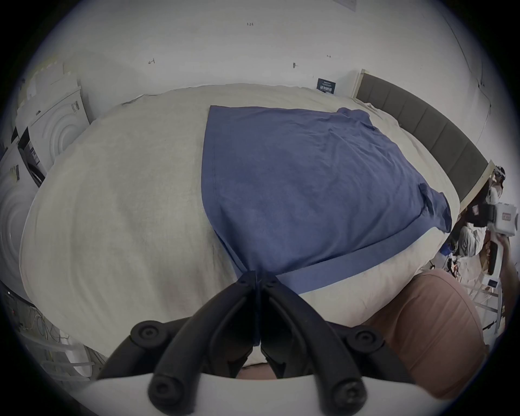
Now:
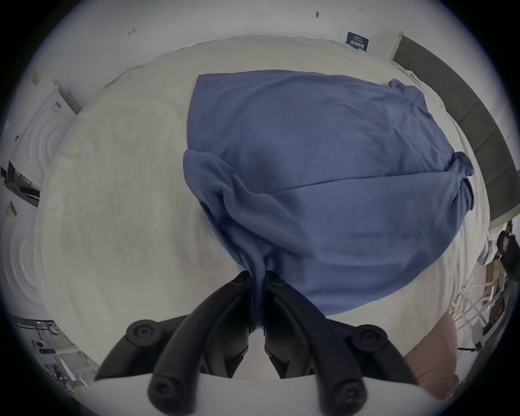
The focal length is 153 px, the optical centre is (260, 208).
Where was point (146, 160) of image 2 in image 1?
[179, 140]
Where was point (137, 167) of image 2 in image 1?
[172, 143]
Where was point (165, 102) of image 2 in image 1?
[188, 118]
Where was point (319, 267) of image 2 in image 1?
[277, 174]
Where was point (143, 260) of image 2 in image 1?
[172, 178]
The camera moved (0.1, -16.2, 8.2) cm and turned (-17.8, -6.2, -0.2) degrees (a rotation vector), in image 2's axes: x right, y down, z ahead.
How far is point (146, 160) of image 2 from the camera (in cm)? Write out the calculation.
Match in image 1: (179, 140)
Lens distortion: too large to triangulate
Estimated depth ~ 15.0 cm
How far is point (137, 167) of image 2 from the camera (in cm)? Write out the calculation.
Match in image 1: (172, 143)
Lens distortion: too large to triangulate
Estimated depth ~ 14.8 cm
